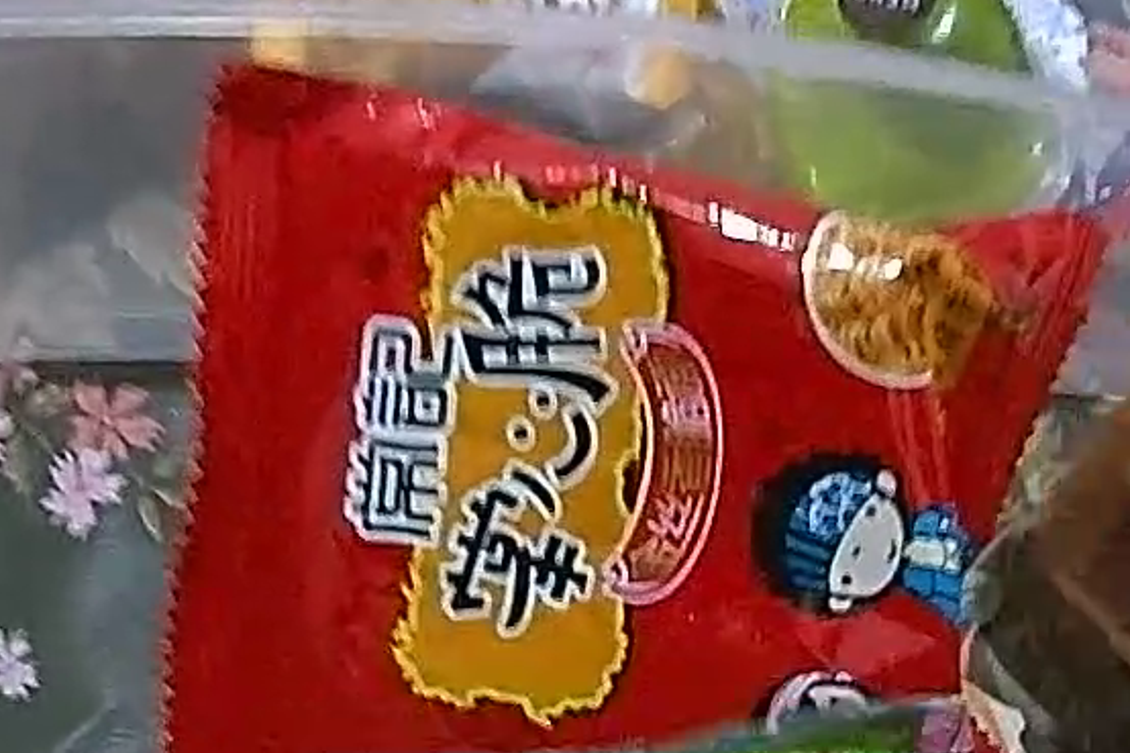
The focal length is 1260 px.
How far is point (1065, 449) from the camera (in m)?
0.23
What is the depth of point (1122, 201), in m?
0.18
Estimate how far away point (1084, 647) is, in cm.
19.0
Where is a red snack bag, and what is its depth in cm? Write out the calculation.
Pixel: (614, 533)
Endpoints: (200, 428), (971, 552)
Apparent size = sqrt((971 - 200)^2 + (552 - 428)^2) = 781 px
True size ≈ 9.4 cm
Distance from the camera = focal length * true size / apparent size = 1260 * 9.4 / 781 = 15.2 cm
